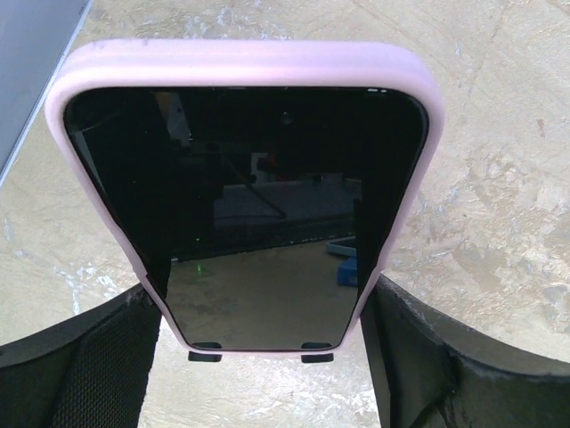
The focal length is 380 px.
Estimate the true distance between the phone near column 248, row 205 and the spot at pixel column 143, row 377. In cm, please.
7.3 cm.
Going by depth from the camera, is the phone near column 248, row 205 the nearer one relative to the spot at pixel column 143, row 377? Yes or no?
Yes.
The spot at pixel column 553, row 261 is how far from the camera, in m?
0.245 m.
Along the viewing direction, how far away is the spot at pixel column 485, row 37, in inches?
9.3 in.
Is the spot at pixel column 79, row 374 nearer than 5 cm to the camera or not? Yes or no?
No.
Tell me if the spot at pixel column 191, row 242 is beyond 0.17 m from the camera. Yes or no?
No.
